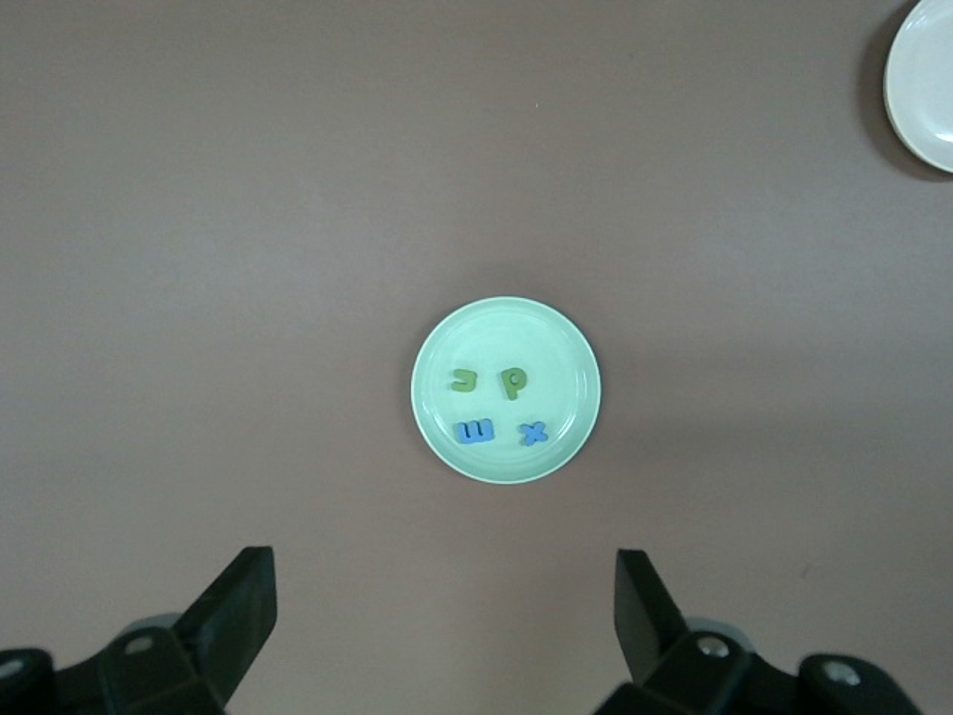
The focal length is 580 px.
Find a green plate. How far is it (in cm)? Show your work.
Position in the image: (508, 321)
Endpoints: (410, 391), (600, 391)
Span in pixels = 600 − 410 = 190 px
True span ≈ 20.2 cm
Distance from the camera = focal length × true span ÷ span in pixels = 580 × 20.2 ÷ 190 = 61.7 cm
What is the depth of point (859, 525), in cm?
65.3
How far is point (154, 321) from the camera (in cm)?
63.0
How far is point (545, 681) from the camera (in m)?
0.671
